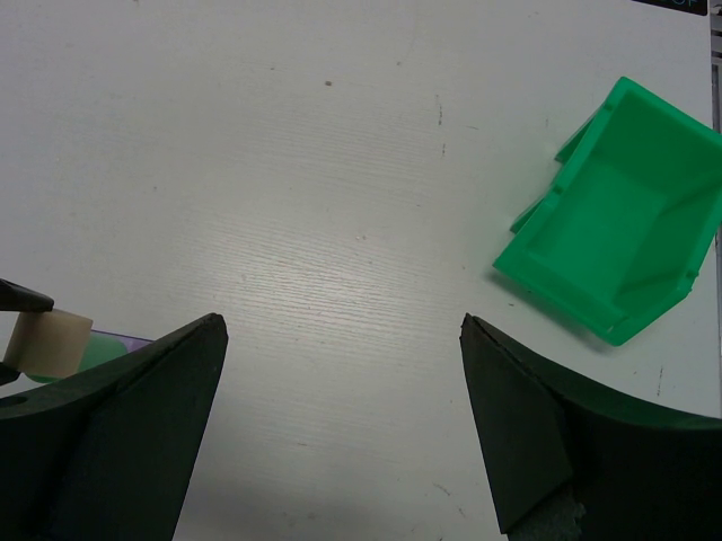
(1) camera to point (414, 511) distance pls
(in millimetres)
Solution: Estimated at 340 millimetres.
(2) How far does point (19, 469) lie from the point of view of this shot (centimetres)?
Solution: Its depth is about 6.1 centimetres.
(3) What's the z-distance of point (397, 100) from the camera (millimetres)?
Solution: 424 millimetres, roughly.
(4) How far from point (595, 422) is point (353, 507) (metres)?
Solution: My estimate is 0.316 metres.
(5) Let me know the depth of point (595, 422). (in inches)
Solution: About 2.6 inches from the camera.
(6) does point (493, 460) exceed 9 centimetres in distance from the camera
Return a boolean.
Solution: true
